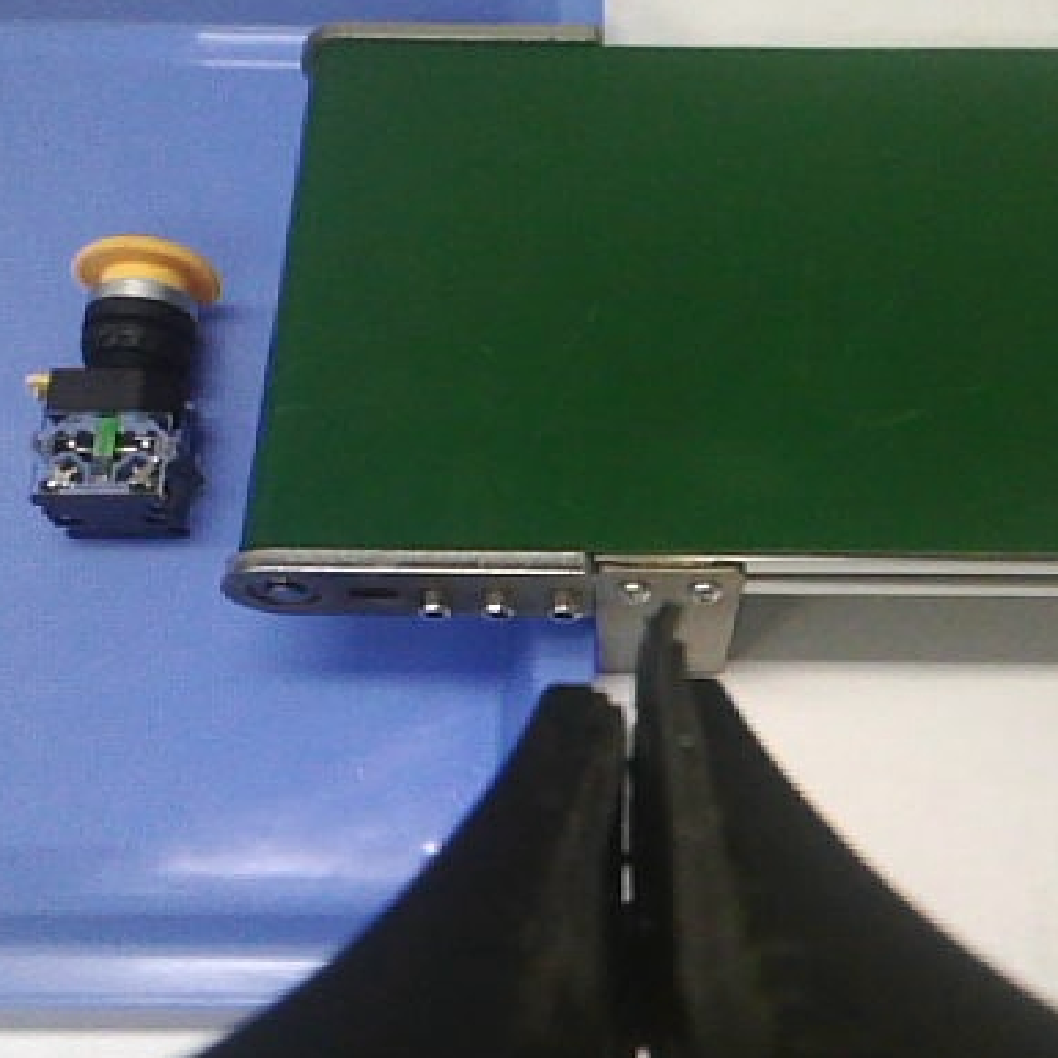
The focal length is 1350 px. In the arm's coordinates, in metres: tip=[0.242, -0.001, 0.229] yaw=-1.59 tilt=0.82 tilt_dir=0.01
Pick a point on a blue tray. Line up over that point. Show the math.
Blue tray: at (64, 781)
Spot straight below the gripper: (613, 1029)
Error right in the image ≈ -0.131 m
Error up in the image ≈ 0.050 m
Image right, in the arm's axes = (cos(yaw), sin(yaw)) = (cos(-1.59), sin(-1.59)) = (-0.019, -1.000)
Image up, in the arm's axes = (-sin(yaw), cos(yaw)) = (1.000, -0.019)
Move = error right · image right + error up · image up = -0.131 · (-0.019, -1.000) + 0.050 · (1.000, -0.019) = (0.052, 0.130) m
Goal = tip + move = (0.242, -0.001) + (0.052, 0.130) = (0.294, 0.129) m
Length of the move = √(0.052² + 0.130²) = 0.140 m
Lined up to begin with (within 0.02 m)? 0.140 ≥ 0.02, so no
